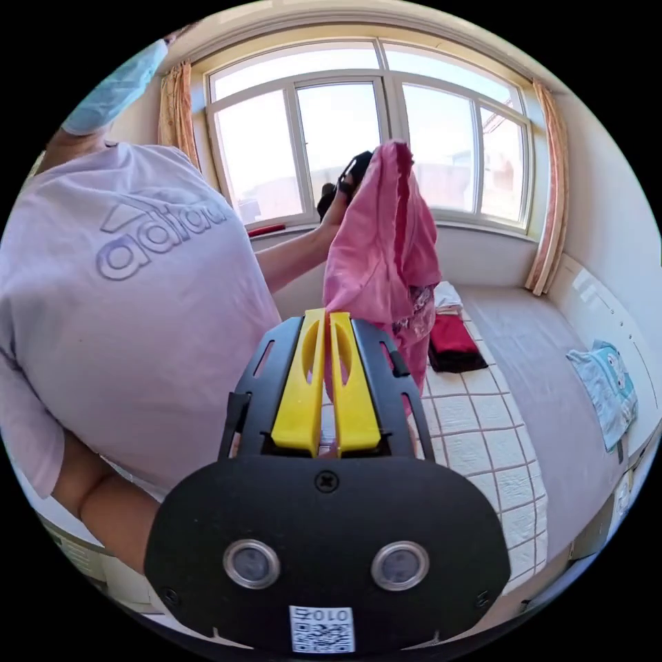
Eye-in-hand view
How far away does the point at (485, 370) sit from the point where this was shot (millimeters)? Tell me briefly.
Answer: The distance from the camera to the point at (485, 370) is 816 mm.
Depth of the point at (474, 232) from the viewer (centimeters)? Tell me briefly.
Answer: The camera sees the point at (474, 232) at a depth of 125.8 cm.
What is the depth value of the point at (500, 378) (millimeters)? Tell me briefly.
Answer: Seen from the camera, the point at (500, 378) lies at a depth of 772 mm.
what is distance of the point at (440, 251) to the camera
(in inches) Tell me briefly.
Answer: Along the camera's viewing axis, the point at (440, 251) is 55.3 in out.
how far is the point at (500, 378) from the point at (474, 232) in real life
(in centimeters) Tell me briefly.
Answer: The point at (474, 232) and the point at (500, 378) sit about 126.1 cm from each other.
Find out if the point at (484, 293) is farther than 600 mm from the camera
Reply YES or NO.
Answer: YES
